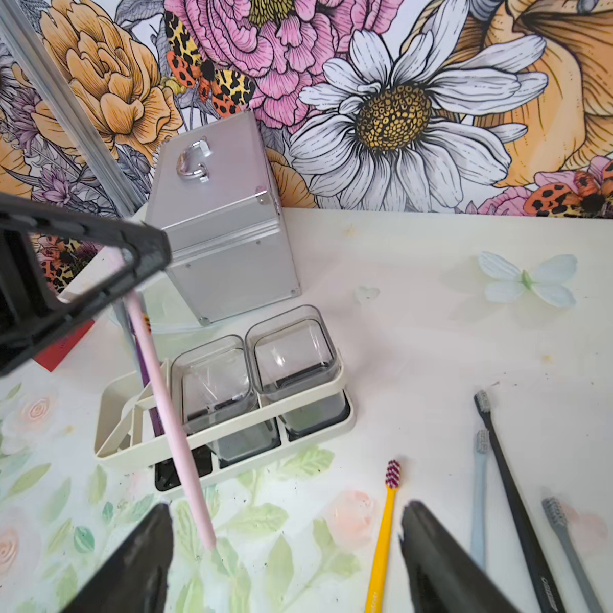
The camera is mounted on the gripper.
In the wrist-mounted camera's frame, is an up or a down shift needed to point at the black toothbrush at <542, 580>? down
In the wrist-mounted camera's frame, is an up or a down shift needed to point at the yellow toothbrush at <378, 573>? down
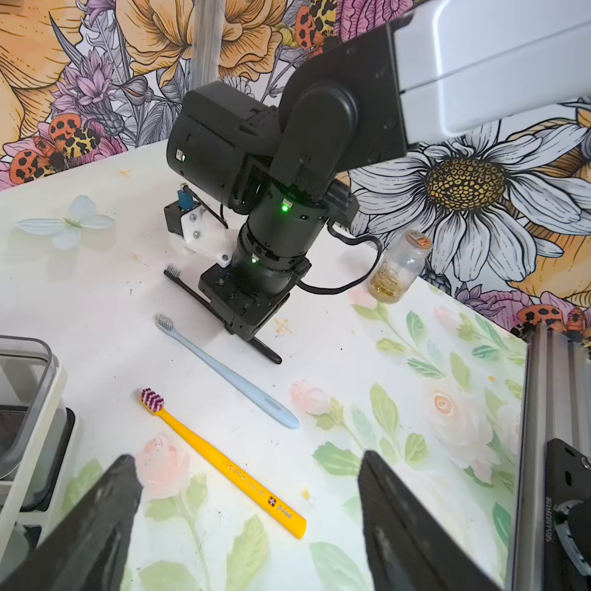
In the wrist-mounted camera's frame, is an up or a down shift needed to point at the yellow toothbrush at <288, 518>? down
